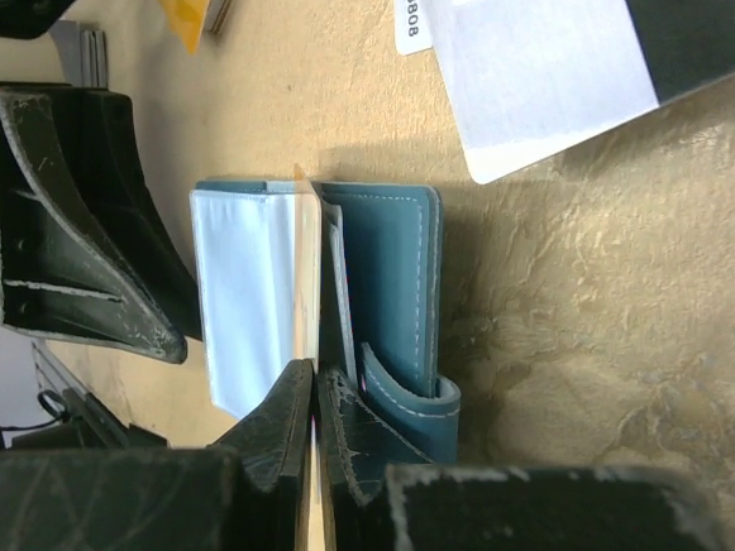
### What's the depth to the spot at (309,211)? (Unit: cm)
That's 12.7 centimeters.

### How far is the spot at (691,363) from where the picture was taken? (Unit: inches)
The depth is 4.0 inches.

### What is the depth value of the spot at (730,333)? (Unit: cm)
It's 9.6 centimeters away.

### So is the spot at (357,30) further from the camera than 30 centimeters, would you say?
no

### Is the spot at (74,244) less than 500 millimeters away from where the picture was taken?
yes

